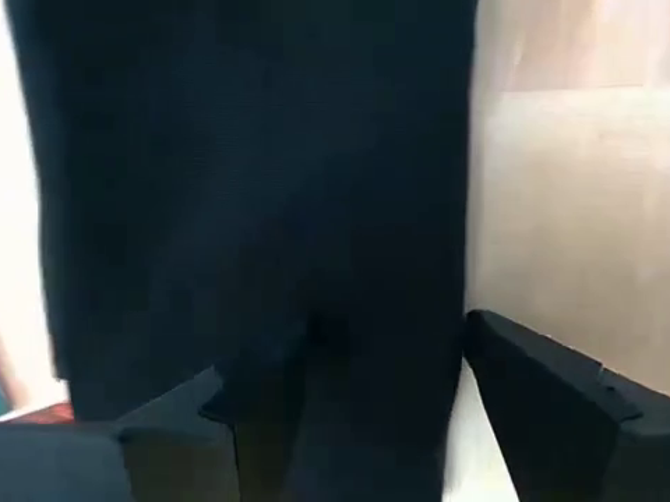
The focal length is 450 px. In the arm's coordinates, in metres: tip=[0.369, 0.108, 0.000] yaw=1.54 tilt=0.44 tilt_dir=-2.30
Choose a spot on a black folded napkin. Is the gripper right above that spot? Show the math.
Black folded napkin: pixel (254, 209)
Where the gripper would land: (397, 333)
Error right in the picture ~ -0.039 m
Error up in the picture ~ 0.031 m
Picture right, in the arm's axes = (cos(yaw), sin(yaw)) = (cos(1.54), sin(1.54)) = (0.031, 1.000)
Picture up, in the arm's axes = (-sin(yaw), cos(yaw)) = (-1.000, 0.031)
Move = error right * picture right + error up * picture up = -0.039 * (0.031, 1.000) + 0.031 * (-1.000, 0.031) = (-0.032, -0.038) m
New position = tip + move = (0.369, 0.108) + (-0.032, -0.038) = (0.337, 0.070) m
Length of the move = sqrt((-0.032)**2 + (-0.038)**2) = 0.050 m
Lined up (within 0.02 m)? 0.050 >= 0.02, so no
